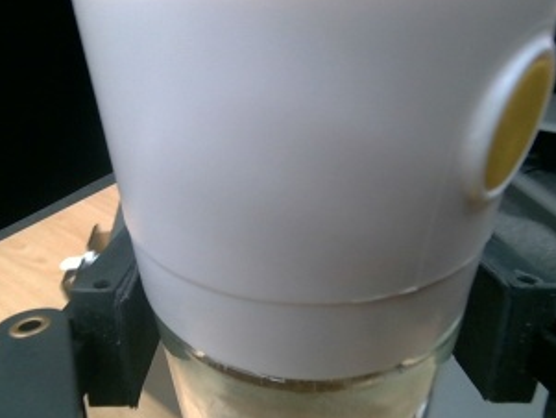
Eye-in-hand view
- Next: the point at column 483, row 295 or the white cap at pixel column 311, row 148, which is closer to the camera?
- the white cap at pixel column 311, row 148
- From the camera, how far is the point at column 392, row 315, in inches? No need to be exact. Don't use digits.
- two inches
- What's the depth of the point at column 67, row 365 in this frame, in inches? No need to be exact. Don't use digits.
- two inches
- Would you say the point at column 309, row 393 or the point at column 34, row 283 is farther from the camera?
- the point at column 34, row 283
